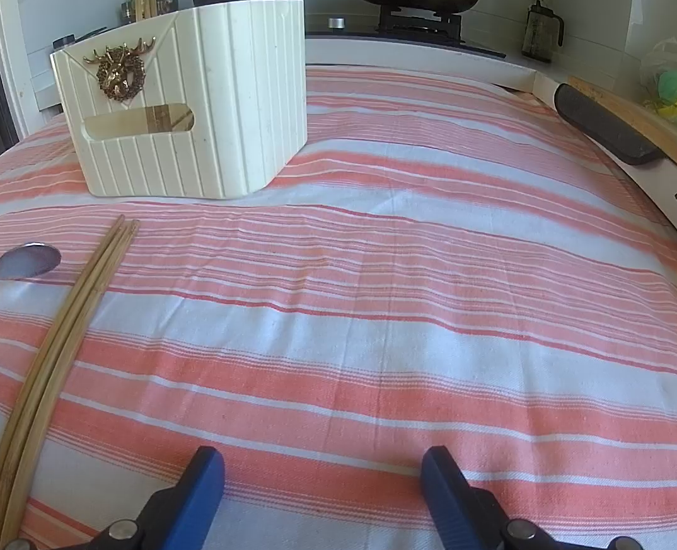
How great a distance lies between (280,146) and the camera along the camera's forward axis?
25.5 cm

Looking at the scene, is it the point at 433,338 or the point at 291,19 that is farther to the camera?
the point at 291,19

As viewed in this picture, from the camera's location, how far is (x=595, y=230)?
9.10 inches

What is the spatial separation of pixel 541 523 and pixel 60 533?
6.36 inches

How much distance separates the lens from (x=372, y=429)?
12.2 cm

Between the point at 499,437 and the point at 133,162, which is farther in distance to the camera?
the point at 133,162

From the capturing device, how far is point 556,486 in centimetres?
10.2

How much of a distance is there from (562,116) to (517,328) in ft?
1.557

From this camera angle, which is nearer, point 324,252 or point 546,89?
point 324,252

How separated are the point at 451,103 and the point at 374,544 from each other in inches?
18.76

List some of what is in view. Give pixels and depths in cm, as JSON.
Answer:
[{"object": "chopsticks", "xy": [57, 368], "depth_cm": 13.2}, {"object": "spoon", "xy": [26, 262], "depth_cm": 17.0}, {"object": "box", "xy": [195, 110], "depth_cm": 19.8}]

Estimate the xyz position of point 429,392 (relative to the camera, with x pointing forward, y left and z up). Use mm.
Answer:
(133, -33, -42)

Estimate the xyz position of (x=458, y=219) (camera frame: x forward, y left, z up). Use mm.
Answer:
(222, -71, 35)

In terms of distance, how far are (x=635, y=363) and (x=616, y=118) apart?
1.133 feet

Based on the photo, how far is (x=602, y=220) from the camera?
246 mm

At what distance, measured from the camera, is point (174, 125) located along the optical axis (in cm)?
21.0

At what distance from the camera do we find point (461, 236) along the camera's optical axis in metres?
0.208

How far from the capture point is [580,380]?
0.137 metres
